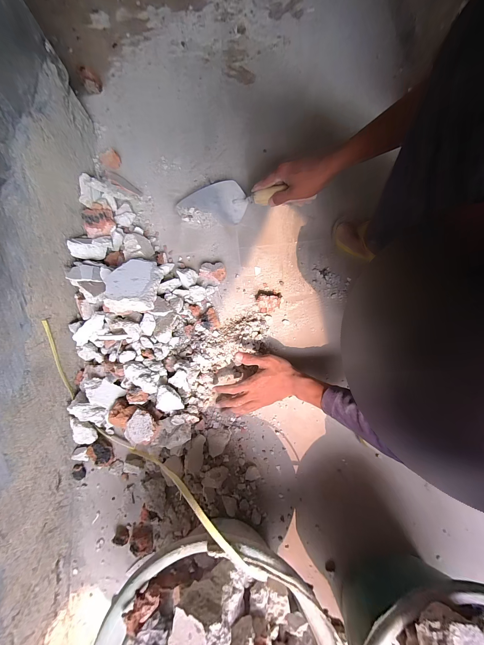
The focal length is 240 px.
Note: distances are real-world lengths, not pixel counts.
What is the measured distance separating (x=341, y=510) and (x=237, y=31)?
1.170m

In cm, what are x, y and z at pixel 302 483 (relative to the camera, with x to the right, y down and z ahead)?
(11.0, 29.4, 43.9)

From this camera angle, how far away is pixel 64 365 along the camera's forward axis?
458 mm

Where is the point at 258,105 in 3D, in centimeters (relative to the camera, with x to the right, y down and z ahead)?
(4.3, -56.5, 62.6)

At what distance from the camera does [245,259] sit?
0.528 meters

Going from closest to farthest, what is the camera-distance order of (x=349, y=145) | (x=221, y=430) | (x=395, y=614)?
(x=395, y=614) < (x=349, y=145) < (x=221, y=430)

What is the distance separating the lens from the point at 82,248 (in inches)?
19.14

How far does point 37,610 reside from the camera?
355 millimetres

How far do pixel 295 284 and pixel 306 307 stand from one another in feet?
0.174

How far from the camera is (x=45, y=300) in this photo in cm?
42.4

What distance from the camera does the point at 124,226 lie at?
0.537m

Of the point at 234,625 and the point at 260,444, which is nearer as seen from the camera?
the point at 234,625

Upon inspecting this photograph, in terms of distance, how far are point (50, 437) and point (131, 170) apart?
1.929 feet

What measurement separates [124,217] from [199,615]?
64.3 cm

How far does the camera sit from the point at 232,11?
2.202 ft

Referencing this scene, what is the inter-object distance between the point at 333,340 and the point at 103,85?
34.21 inches

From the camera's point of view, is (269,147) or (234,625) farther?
(269,147)

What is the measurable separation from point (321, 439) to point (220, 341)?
10.44 inches

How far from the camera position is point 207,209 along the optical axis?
536mm

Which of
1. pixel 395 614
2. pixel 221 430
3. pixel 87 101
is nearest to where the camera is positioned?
pixel 395 614

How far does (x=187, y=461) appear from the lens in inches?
16.75

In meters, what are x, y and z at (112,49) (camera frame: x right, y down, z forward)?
(-0.356, -0.753, 0.663)

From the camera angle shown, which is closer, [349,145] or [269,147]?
[349,145]
